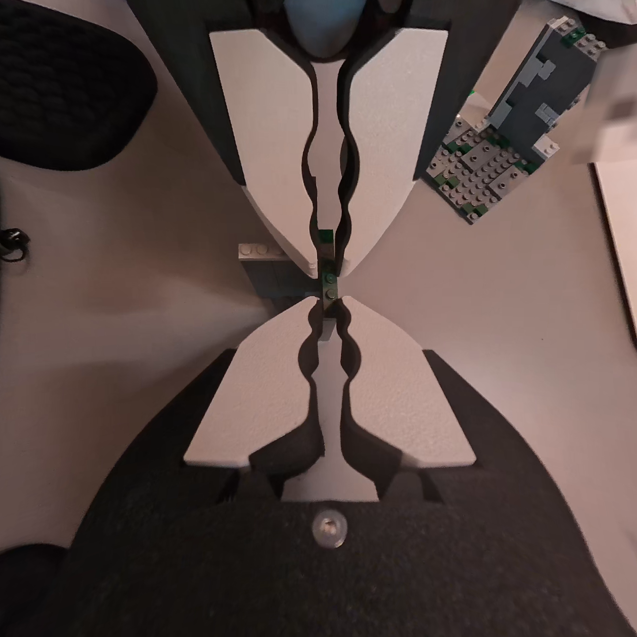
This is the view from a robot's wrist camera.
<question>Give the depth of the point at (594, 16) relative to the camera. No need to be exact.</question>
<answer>30 centimeters</answer>
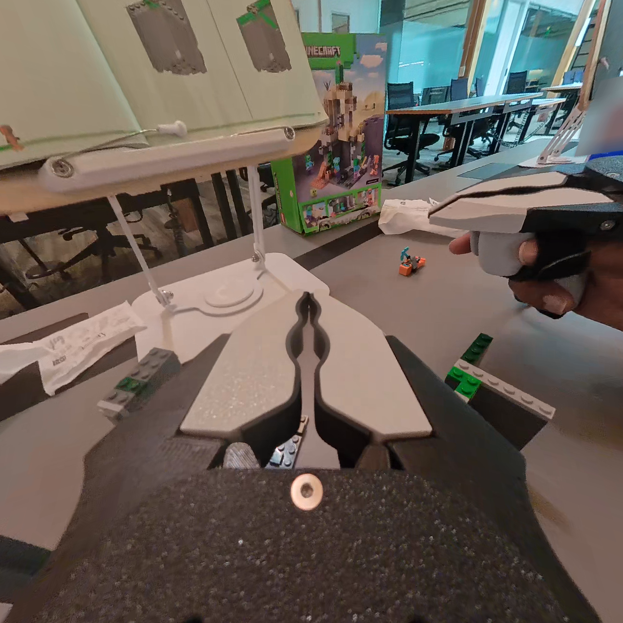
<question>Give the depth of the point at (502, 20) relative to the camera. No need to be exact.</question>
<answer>471 centimeters</answer>
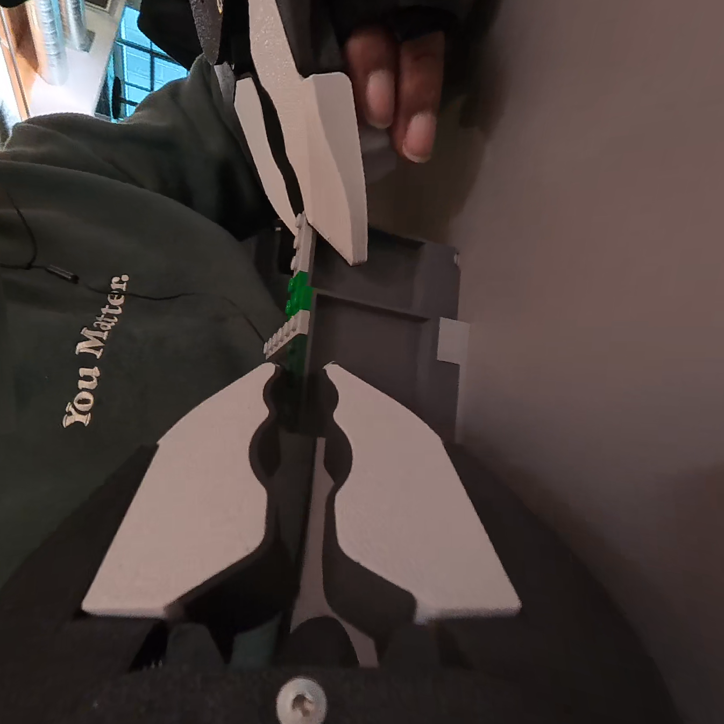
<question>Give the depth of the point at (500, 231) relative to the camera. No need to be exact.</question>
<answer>16 centimeters</answer>
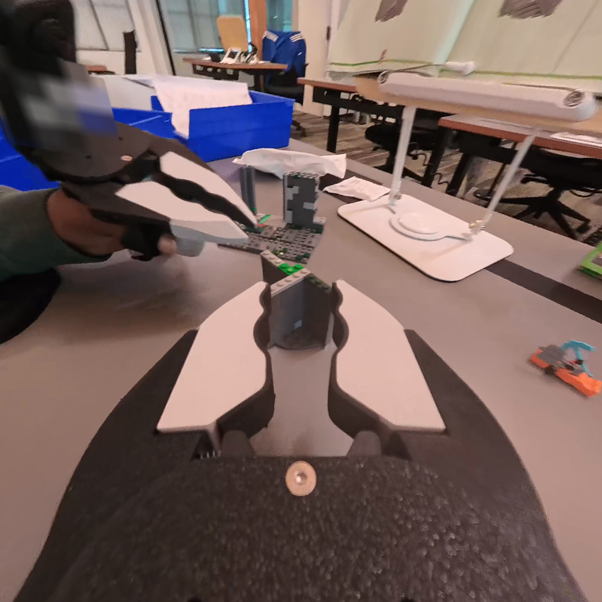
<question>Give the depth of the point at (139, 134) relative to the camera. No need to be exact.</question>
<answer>20 centimeters</answer>
